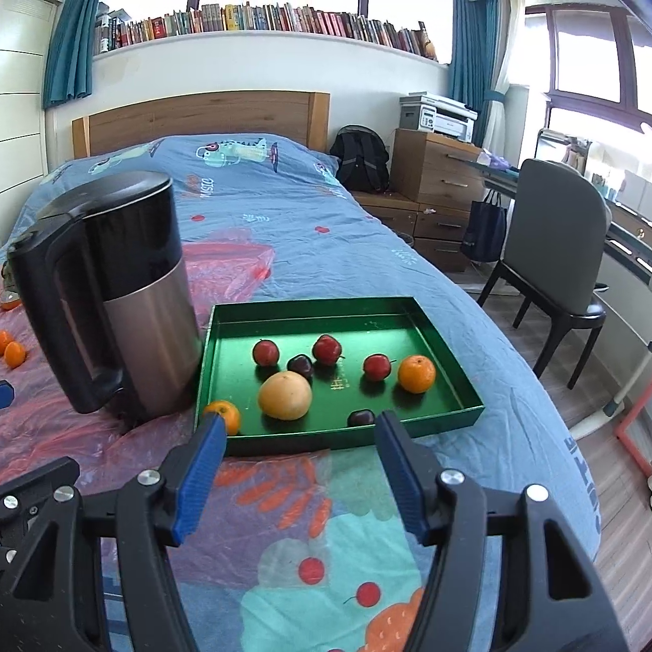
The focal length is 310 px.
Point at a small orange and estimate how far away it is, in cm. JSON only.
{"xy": [416, 372], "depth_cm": 32.2}
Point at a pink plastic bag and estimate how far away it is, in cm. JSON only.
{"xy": [62, 431], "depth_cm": 25.7}
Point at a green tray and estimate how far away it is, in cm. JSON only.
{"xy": [393, 327], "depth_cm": 43.4}
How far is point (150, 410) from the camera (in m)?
0.287
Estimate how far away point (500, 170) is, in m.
1.044
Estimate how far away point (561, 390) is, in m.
0.991
